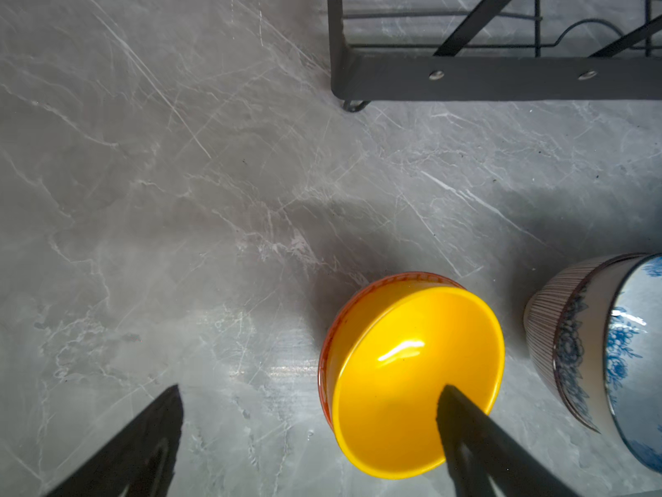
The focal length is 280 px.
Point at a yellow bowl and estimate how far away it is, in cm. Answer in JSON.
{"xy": [414, 335], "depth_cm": 19.2}
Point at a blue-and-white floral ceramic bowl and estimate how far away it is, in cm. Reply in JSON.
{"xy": [637, 347], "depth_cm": 20.7}
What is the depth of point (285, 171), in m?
0.21
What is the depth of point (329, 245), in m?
0.22
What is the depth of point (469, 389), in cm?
17.9
